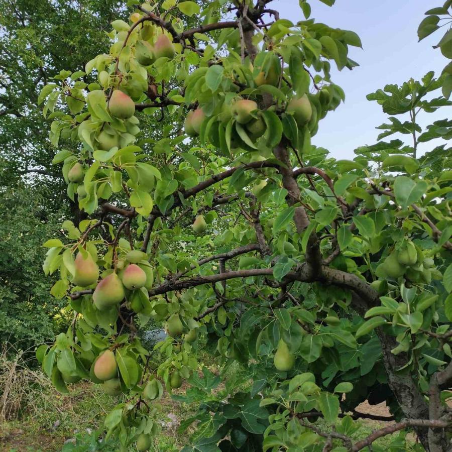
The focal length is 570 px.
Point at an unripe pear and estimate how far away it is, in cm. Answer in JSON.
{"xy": [108, 292], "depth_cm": 124.8}
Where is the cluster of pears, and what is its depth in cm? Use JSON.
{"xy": [113, 279], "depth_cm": 125.7}
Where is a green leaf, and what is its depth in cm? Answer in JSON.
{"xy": [408, 190], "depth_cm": 106.5}
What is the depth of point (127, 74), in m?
1.403
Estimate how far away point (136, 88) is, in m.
1.400
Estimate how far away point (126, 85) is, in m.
1.398
